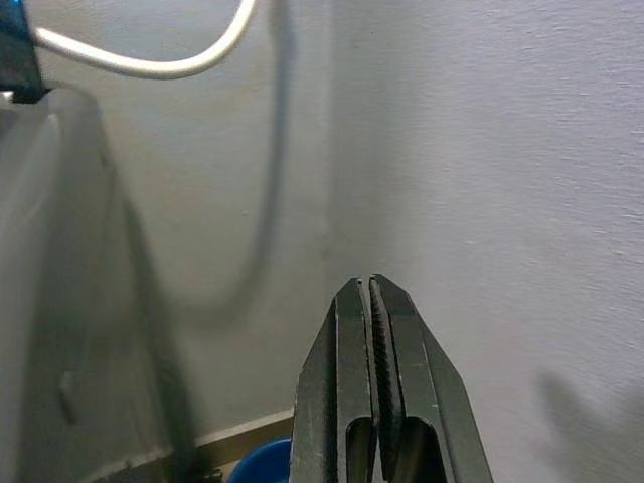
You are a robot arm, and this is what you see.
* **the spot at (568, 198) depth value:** 12.1 in
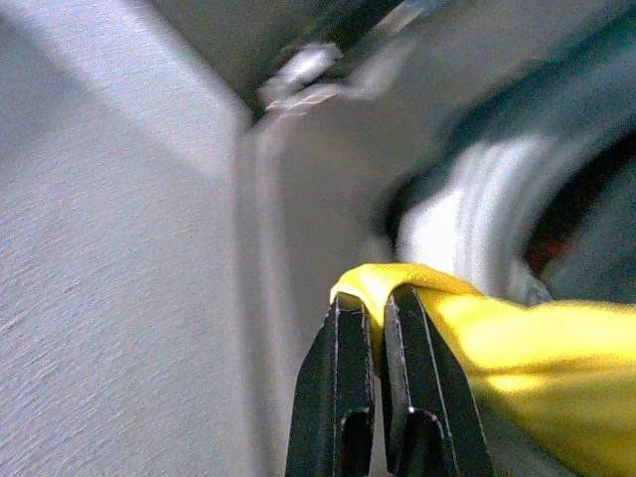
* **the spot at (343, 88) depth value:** 10.1 in
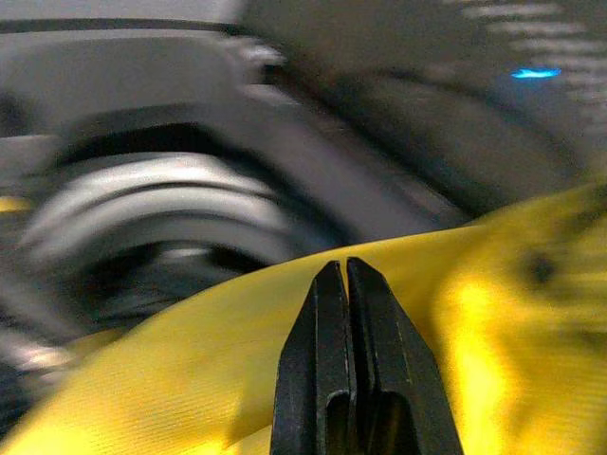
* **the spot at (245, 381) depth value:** 4.1 in
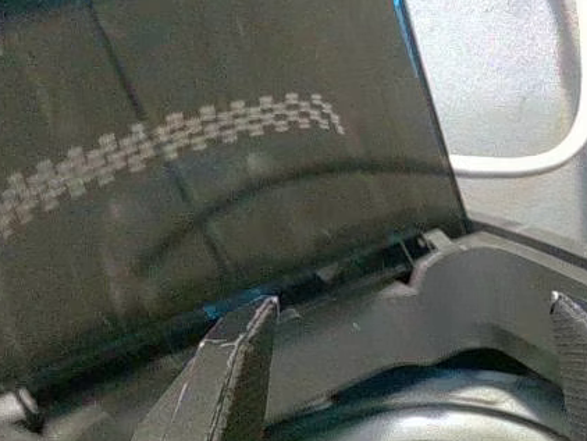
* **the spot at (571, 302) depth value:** 4.0 in
